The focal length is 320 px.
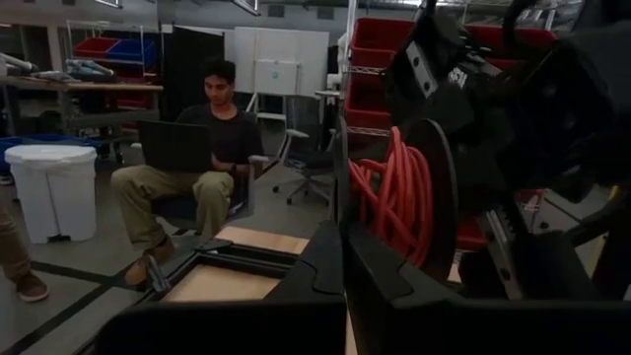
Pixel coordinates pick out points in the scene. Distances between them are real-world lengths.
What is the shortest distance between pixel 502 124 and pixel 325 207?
9.611 ft

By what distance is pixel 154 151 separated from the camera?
157.9 cm

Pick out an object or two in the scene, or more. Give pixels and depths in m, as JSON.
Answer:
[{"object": "red coil", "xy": [395, 192], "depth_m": 0.137}]

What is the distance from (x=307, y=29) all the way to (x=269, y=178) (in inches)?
97.99

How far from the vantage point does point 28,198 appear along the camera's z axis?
198.1 cm

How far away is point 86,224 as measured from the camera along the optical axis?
7.084 ft

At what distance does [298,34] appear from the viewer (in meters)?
4.584

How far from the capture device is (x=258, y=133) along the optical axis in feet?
6.347

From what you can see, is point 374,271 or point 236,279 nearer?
point 374,271

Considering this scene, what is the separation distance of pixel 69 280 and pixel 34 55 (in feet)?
15.526

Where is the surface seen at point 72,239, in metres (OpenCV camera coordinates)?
(-1.667, 0.401, 2.148)

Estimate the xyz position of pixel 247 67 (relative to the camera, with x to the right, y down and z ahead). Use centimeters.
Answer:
(-103.4, -167.8, 473.8)

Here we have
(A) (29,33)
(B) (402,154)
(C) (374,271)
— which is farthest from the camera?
(A) (29,33)

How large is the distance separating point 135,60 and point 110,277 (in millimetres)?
3524

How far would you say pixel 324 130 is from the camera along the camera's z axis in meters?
3.465

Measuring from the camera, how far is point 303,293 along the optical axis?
0.060 meters

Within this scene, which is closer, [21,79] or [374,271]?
[374,271]

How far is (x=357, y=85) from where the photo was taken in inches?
72.35
